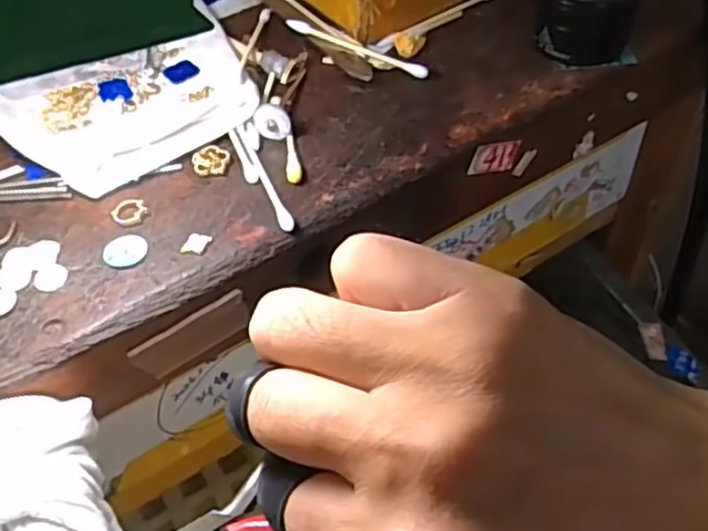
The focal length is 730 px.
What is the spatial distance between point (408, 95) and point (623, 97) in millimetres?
98

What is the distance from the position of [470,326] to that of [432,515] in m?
0.041

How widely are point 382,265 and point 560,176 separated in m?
0.225

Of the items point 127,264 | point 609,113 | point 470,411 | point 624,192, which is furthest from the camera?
point 624,192

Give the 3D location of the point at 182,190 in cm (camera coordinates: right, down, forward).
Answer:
(-6.5, -2.9, 27.8)

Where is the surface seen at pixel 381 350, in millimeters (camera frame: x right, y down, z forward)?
(6, 19, 165)

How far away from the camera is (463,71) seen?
1.026 feet

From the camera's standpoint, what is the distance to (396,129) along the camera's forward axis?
29.2 centimetres

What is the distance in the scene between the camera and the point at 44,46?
13.5 cm

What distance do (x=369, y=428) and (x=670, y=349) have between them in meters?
0.326

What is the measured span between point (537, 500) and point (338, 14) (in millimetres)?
238

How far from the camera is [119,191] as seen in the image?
0.278 m

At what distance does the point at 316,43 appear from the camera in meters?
0.326

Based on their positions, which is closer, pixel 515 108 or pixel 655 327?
pixel 515 108

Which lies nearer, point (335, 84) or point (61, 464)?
point (61, 464)

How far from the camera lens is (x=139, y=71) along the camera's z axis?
1.043 ft

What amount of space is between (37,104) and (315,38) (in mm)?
123

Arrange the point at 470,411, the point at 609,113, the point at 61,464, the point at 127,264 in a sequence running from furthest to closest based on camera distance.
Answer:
the point at 609,113
the point at 127,264
the point at 61,464
the point at 470,411

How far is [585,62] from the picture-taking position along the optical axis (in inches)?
12.29

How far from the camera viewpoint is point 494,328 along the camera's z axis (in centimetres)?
16.3

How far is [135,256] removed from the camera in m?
0.258

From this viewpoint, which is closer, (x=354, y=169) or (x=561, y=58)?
(x=354, y=169)

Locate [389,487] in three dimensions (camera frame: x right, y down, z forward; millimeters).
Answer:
(7, 46, 154)
